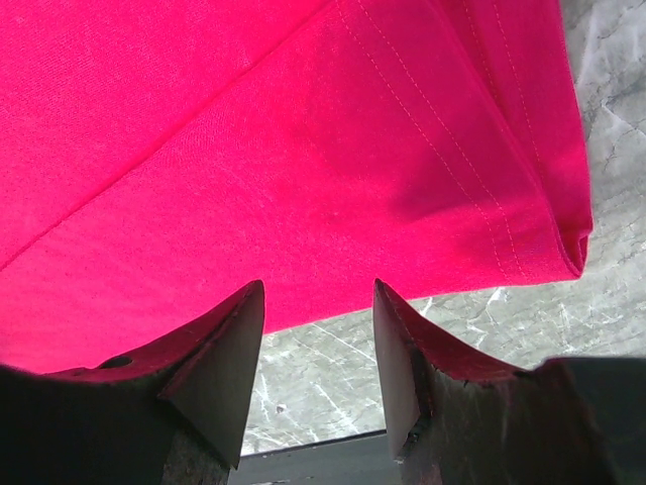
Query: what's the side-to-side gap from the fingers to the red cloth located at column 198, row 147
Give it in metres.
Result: 0.044 m to the left
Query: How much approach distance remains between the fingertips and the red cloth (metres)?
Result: 0.039 m
